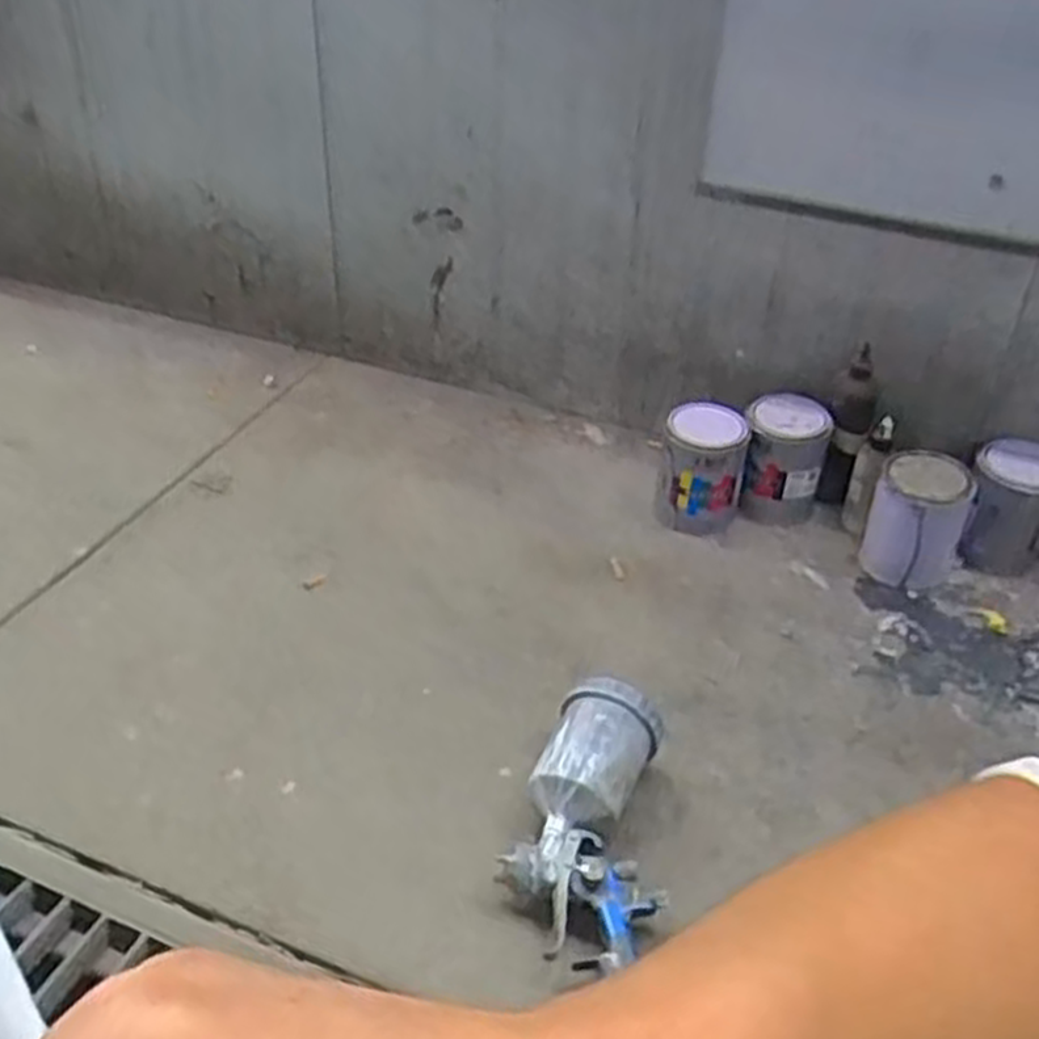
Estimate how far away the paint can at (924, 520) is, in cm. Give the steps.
Edges: (937, 452), (896, 588)
Physical size ≈ 17.7 cm
Size in pixels = √((937 - 896)² + (588 - 452)²) = 142 px
Focal length ≈ 1030 px
Distance from the camera = focal length · physical size / size in pixels = 1030 · 17.7 / 142 = 128.4 cm
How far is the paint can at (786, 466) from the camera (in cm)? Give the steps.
Edges: (791, 392), (782, 525)
Physical size ≈ 17.7 cm
Size in pixels = √((791 - 782)² + (525 - 392)²) = 133 px
Distance from the camera = focal length · physical size / size in pixels = 1030 · 17.7 / 133 = 137.1 cm
